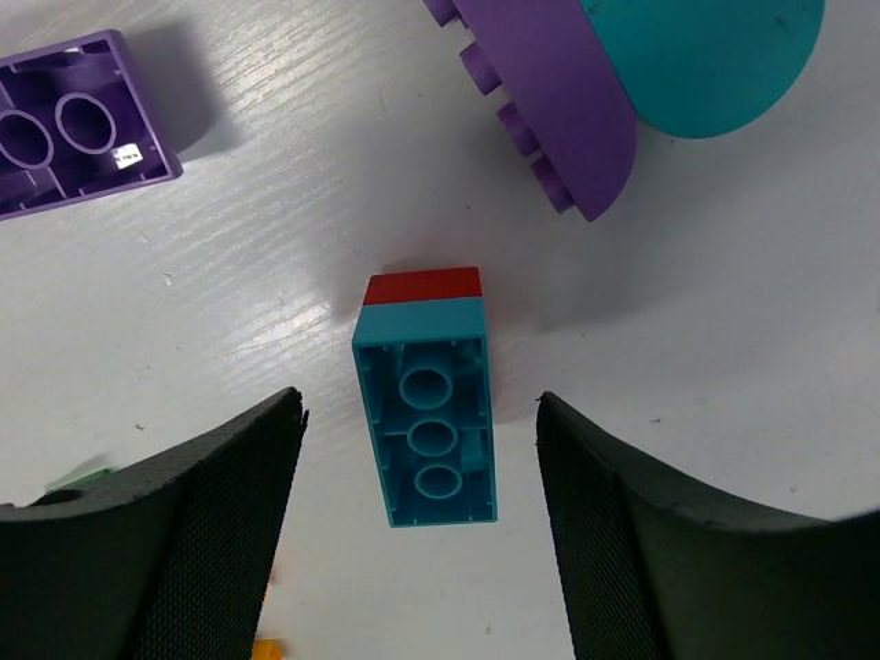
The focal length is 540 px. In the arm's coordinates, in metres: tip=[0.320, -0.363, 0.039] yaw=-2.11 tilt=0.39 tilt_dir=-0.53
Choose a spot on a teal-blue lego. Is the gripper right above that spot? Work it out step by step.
Teal-blue lego: pixel (420, 351)
Spot straight below the gripper: (416, 397)
Offset right in the image ≈ 0.002 m
Offset up in the image ≈ 0.021 m
Image right, in the arm's axes = (cos(yaw), sin(yaw)) = (cos(-2.11), sin(-2.11)) = (-0.513, -0.858)
Image up, in the arm's axes = (-sin(yaw), cos(yaw)) = (0.858, -0.513)
Move = offset right × image right + offset up × image up = 0.002 × (-0.513, -0.858) + 0.021 × (0.858, -0.513) = (0.017, -0.012) m
Target = tip + move = (0.320, -0.363) + (0.017, -0.012) = (0.337, -0.375) m
Distance to move = √(0.017² + (-0.012)²) = 0.021 m
Lined up (within 0.02 m)? 0.021 ≥ 0.02, so no
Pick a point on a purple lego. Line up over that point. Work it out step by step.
Purple lego: pixel (80, 138)
Spot straight below the gripper: (416, 397)
Offset right in the image ≈ -0.077 m
Offset up in the image ≈ 0.067 m
Image right, in the arm's axes = (cos(yaw), sin(yaw)) = (cos(-2.11), sin(-2.11)) = (-0.513, -0.858)
Image up, in the arm's axes = (-sin(yaw), cos(yaw)) = (0.858, -0.513)
Move = offset right × image right + offset up × image up = -0.077 × (-0.513, -0.858) + 0.067 × (0.858, -0.513) = (0.097, 0.032) m
Target = tip + move = (0.320, -0.363) + (0.097, 0.032) = (0.417, -0.331) m
Distance to move = √(0.097² + 0.032²) = 0.102 m
Already lined up (within 0.02 m)? 0.102 ≥ 0.02, so no
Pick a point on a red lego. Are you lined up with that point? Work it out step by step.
Red lego: pixel (450, 282)
Spot straight below the gripper: (416, 397)
Offset right in the image ≈ 0.009 m
Offset up in the image ≈ 0.028 m
Image right, in the arm's axes = (cos(yaw), sin(yaw)) = (cos(-2.11), sin(-2.11)) = (-0.513, -0.858)
Image up, in the arm's axes = (-sin(yaw), cos(yaw)) = (0.858, -0.513)
Move = offset right × image right + offset up × image up = 0.009 × (-0.513, -0.858) + 0.028 × (0.858, -0.513) = (0.019, -0.022) m
Target = tip + move = (0.320, -0.363) + (0.019, -0.022) = (0.339, -0.385) m
Distance to move = √(0.019² + (-0.022)²) = 0.029 m
Lined up (within 0.02 m)? 0.029 ≥ 0.02, so no
